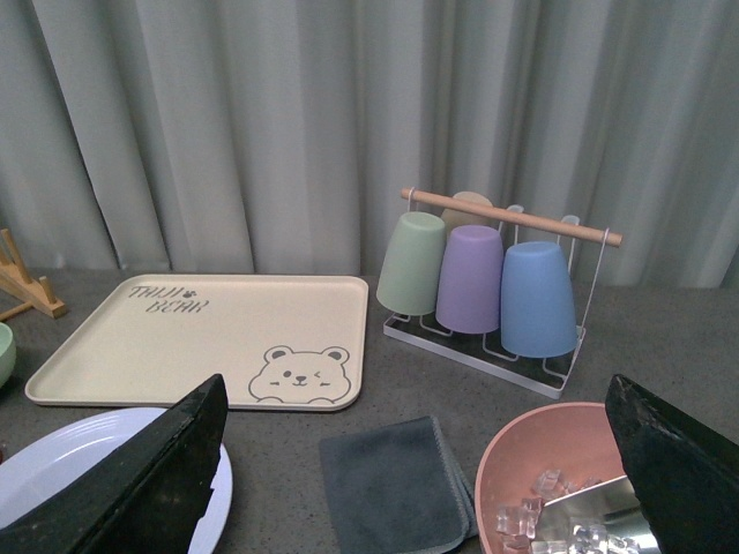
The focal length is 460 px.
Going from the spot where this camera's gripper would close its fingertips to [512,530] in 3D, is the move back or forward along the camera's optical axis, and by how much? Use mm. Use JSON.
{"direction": "forward", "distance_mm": 239}

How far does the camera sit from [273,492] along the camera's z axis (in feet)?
1.346

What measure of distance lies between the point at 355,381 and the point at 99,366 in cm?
31.7

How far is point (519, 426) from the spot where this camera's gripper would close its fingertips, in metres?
0.287

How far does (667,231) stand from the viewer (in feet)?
2.305

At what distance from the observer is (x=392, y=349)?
0.589 meters

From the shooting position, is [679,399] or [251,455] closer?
[251,455]

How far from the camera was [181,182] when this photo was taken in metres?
0.670

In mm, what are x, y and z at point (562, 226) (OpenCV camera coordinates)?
(201, -58, 477)

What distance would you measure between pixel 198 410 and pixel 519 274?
0.418 m

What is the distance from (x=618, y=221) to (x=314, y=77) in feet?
1.620

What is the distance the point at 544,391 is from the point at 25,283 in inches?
28.46

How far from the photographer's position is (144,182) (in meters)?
0.699

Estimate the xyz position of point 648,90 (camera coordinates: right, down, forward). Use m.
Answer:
(0.374, -0.258, 0.612)

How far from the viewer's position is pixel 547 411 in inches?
14.19

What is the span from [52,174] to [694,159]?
3.071 ft

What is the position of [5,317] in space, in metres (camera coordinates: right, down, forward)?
(-0.515, 0.050, 0.642)

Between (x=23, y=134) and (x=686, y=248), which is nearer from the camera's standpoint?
(x=23, y=134)

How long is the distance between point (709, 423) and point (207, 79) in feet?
2.347

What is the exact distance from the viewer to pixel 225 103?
0.628 meters

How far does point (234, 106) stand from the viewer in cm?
63.8

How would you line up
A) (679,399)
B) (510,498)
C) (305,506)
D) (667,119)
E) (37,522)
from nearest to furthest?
1. (37,522)
2. (510,498)
3. (305,506)
4. (679,399)
5. (667,119)

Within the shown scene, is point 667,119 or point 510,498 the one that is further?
point 667,119

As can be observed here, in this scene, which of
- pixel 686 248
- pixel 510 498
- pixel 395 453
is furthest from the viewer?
pixel 686 248

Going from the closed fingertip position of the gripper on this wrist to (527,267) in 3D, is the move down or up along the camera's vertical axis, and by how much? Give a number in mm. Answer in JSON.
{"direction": "up", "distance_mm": 38}

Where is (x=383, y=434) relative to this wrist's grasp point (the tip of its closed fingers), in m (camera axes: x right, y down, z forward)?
(0.006, 0.128, 0.353)

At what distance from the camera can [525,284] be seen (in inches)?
17.96
